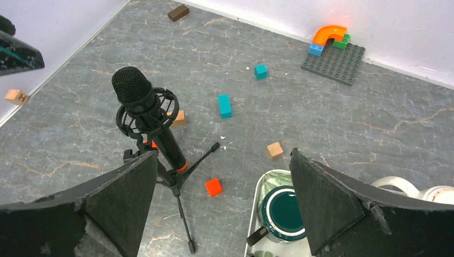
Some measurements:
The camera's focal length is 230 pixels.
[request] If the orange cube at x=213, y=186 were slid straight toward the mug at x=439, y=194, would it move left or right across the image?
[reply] Right.
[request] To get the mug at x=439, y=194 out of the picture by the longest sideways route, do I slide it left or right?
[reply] Left.
